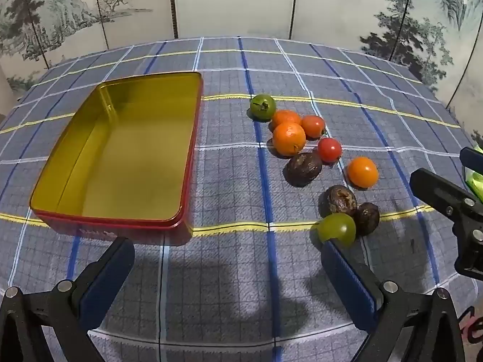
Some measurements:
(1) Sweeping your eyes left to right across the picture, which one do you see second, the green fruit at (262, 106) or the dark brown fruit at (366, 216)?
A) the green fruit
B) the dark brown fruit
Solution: B) the dark brown fruit
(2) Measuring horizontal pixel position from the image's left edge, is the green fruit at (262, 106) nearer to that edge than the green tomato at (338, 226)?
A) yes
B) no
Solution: A) yes
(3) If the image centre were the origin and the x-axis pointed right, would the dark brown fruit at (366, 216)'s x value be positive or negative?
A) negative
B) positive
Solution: B) positive
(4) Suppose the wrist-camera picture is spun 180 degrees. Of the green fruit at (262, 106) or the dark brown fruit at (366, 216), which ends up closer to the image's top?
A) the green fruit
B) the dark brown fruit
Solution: B) the dark brown fruit
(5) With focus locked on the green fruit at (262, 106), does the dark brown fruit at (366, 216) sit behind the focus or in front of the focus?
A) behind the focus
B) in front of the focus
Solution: B) in front of the focus
